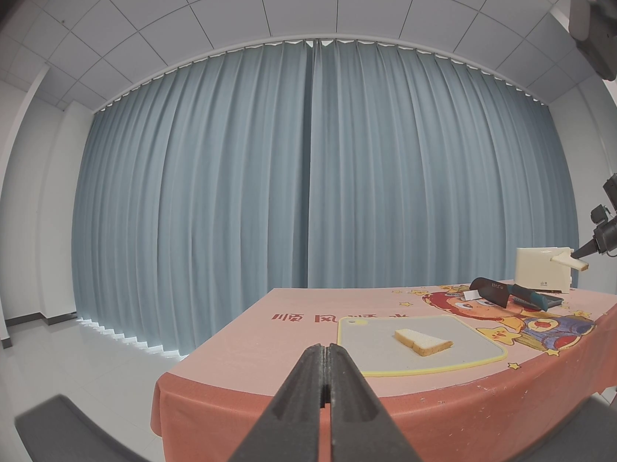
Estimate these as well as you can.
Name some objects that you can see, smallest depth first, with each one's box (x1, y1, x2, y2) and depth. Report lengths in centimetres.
- grey cutting board: [337, 315, 507, 376]; 28.6 cm
- blue curtain: [308, 41, 578, 287]; 120.9 cm

